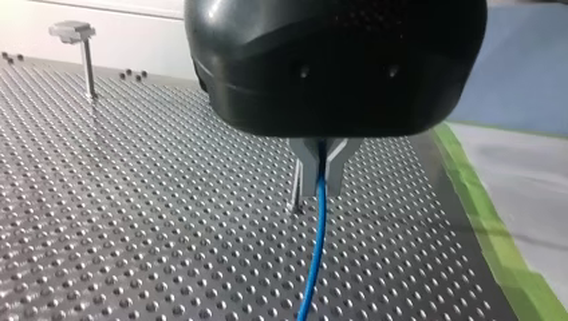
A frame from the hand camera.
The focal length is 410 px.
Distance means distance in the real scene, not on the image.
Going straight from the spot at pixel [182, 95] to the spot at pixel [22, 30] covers 84.0 centimetres.
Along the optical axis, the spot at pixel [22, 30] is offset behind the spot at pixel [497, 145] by 51.7 centimetres.
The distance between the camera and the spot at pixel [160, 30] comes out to 119.1 centimetres.
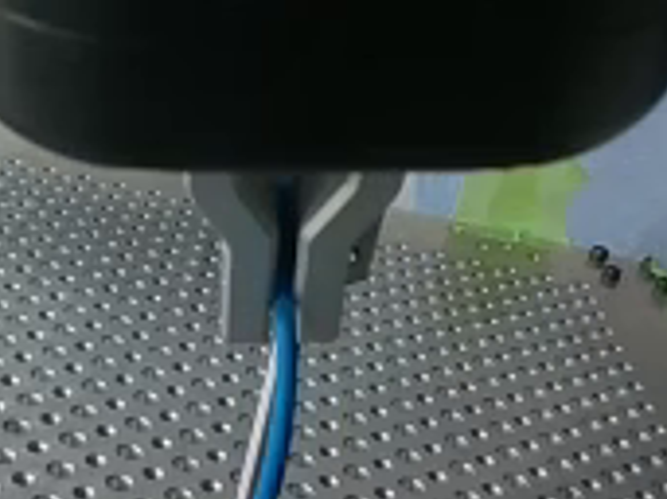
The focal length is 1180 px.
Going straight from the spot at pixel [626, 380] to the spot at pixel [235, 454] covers 22.0 centimetres.
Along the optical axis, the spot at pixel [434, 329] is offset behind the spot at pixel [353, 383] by 7.4 centimetres.
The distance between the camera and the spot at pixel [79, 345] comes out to 46.5 centimetres.
